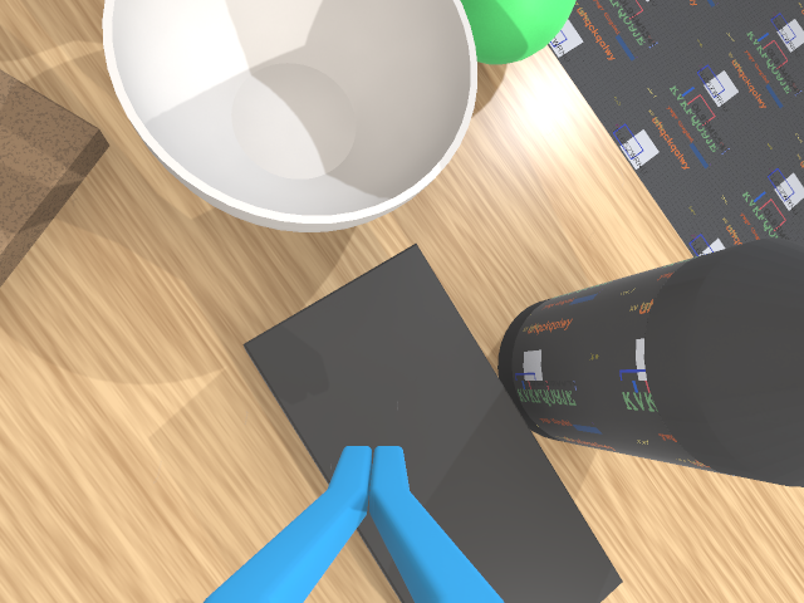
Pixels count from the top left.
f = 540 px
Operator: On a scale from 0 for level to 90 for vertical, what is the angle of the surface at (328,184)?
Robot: Around 37 deg
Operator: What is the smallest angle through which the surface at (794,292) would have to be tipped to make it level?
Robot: Around 58 deg
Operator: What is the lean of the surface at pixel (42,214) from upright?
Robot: Around 0 deg
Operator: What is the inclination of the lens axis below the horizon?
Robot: Around 73 deg
